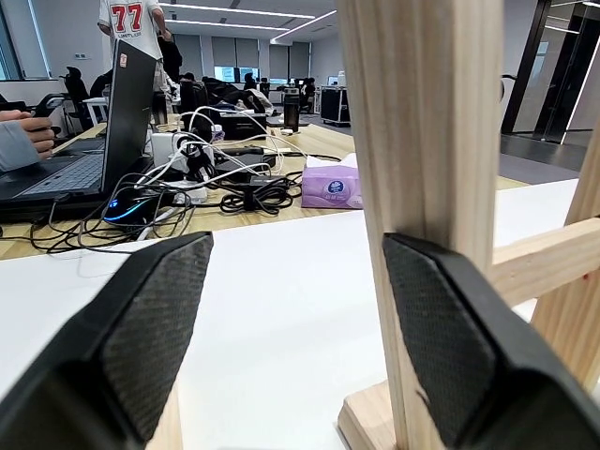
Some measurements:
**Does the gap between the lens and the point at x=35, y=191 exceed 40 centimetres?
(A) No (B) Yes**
B

